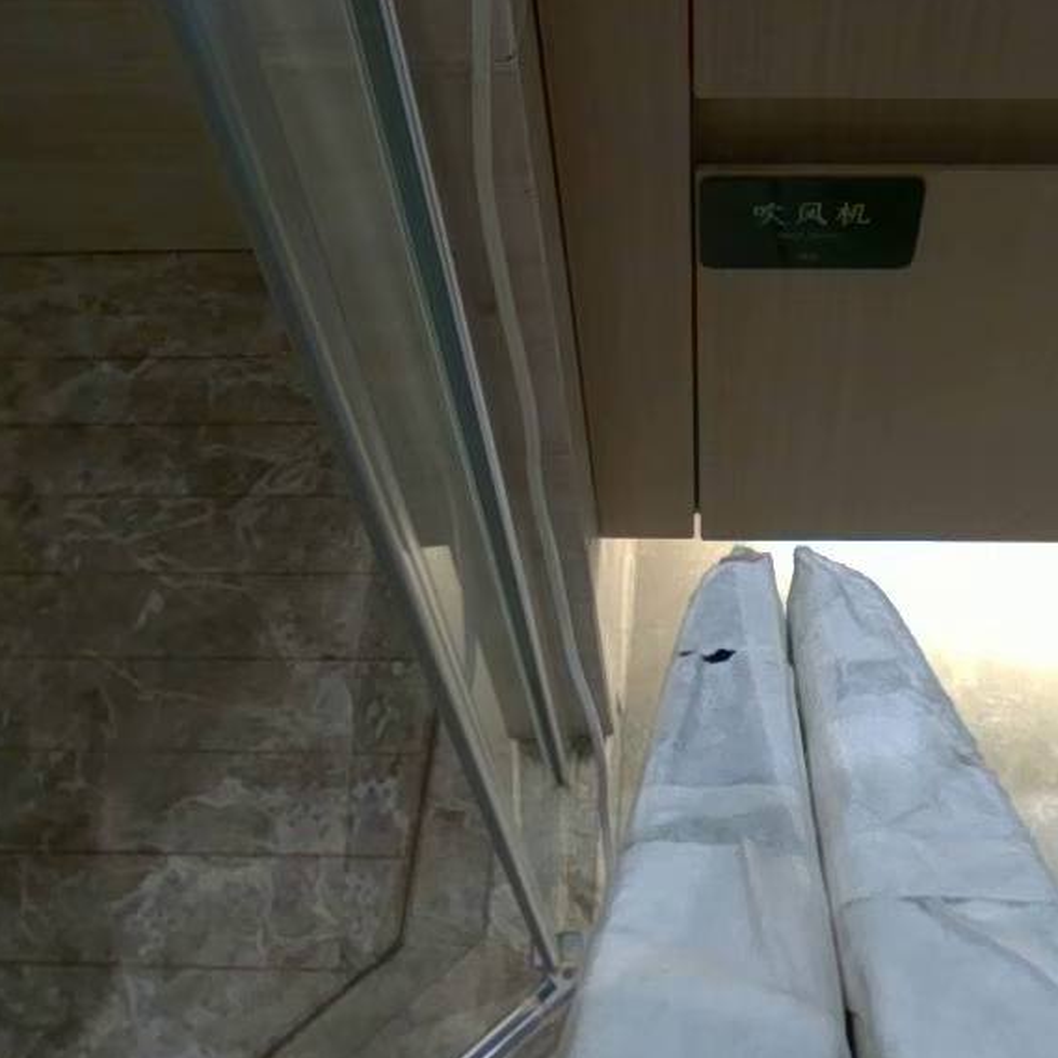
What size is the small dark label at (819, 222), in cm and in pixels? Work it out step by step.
Physical span ≈ 9.3 cm
Opposite edges: (698, 222), (917, 222)
Span in pixels = 917 - 698 = 219 px
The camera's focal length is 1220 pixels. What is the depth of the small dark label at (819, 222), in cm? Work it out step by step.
Distance = focal length × physical span / span in pixels = 1220 × 9.3 / 219 = 51.8 cm
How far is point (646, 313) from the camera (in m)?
0.559
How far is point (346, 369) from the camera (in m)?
0.291
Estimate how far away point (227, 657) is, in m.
0.857
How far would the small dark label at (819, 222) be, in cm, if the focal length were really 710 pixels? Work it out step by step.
Distance = focal length × physical span / span in pixels = 710 × 9.3 / 219 = 30.2 cm
